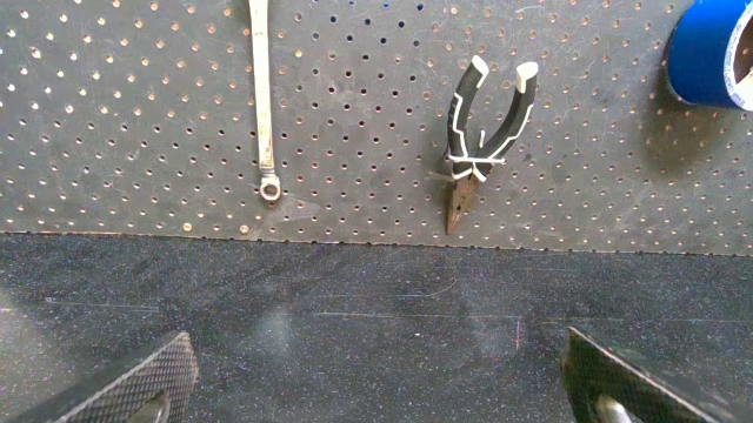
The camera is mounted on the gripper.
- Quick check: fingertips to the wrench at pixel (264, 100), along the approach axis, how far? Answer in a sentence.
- Only counting the approach direction, the wrench at pixel (264, 100) is forward of the fingertip plane by 240 mm.
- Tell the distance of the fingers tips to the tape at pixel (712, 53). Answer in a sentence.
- Measured at the fingertips, my distance to the tape at pixel (712, 53) is 345 mm.
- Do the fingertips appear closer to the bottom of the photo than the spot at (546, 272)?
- Yes.
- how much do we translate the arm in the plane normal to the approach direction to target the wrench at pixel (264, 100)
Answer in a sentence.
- For the TCP to aim directly at the wrench at pixel (264, 100), the required in-plane correction is 101 mm to the left and 18 mm up.
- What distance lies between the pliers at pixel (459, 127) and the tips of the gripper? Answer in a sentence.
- Distance from the claw tips to the pliers at pixel (459, 127) is estimated at 223 mm.
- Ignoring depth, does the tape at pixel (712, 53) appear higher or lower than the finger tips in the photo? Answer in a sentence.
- In the photo, the tape at pixel (712, 53) appears higher than the finger tips.
